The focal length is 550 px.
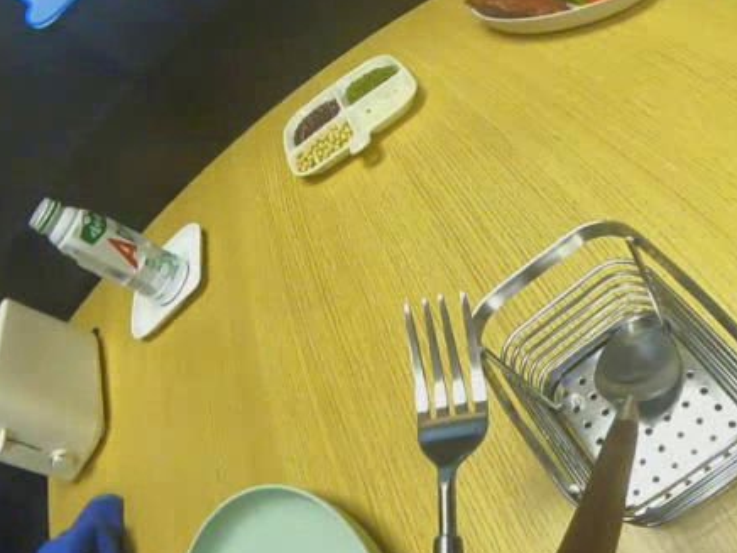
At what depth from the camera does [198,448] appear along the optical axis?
0.479 m

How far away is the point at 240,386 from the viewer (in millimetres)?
482

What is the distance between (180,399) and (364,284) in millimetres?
262

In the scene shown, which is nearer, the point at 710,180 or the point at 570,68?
the point at 710,180

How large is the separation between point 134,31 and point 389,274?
63.6cm

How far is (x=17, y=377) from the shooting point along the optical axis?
1.900ft

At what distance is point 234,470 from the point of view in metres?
0.425

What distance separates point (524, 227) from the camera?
0.361 meters

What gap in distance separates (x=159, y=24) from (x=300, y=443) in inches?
28.13

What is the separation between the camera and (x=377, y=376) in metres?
0.372

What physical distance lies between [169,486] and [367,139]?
0.434m

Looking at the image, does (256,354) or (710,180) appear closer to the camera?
(710,180)

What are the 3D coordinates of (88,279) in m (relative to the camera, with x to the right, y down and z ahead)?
(-0.532, -0.018, 0.965)

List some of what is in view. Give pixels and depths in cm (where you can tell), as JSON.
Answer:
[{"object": "wire cutlery holder", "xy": [709, 447]}, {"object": "divided snack tray", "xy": [350, 114], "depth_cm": 62.0}, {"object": "cream toaster", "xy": [34, 391], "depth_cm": 58.3}, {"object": "bottle", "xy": [107, 247], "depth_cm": 61.8}, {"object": "spoon", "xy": [611, 479]}, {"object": "metal fork", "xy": [445, 403]}]

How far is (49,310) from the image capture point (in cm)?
98.0

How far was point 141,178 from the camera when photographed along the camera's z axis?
2.853 feet

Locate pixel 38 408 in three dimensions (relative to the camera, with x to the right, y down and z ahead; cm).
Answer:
(-40.9, 15.5, 57.2)
